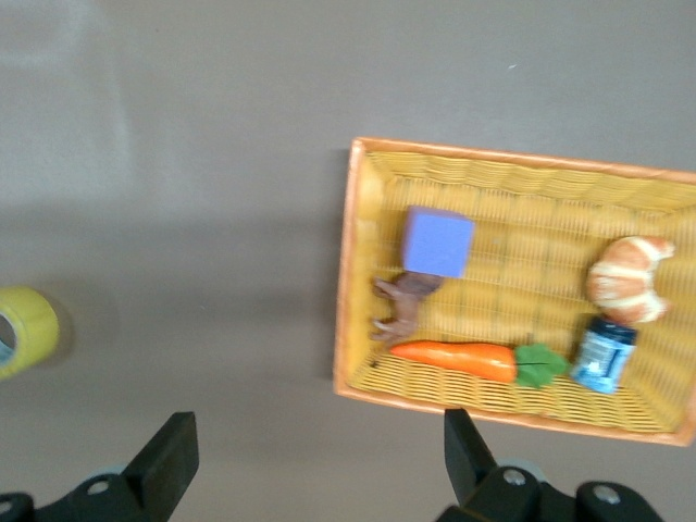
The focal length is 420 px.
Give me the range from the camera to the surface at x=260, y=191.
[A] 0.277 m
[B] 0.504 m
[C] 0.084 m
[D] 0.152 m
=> B
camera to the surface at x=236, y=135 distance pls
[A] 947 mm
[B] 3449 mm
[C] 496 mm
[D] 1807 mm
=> C
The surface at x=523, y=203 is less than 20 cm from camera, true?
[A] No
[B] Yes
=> A
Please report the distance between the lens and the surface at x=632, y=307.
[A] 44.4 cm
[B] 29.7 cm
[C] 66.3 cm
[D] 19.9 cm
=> A
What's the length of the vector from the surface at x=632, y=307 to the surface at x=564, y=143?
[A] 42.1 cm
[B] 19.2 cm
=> B
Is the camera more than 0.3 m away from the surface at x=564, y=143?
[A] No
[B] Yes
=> B
